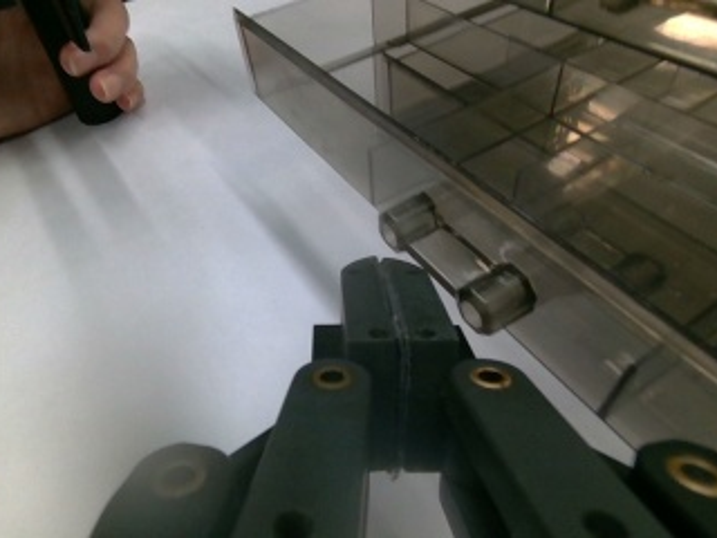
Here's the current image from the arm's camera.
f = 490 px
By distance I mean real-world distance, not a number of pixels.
- d(the point at (702, 362), the point at (81, 449)): 5.8 inches.
- d(the point at (21, 63), the point at (350, 415)): 10.6 inches.
- d(the point at (334, 254), the point at (88, 400)): 3.6 inches.
- camera distance the point at (334, 254) minus the point at (350, 415): 4.4 inches.
- extra camera distance the point at (21, 63) compared to the point at (81, 449): 3.9 inches.
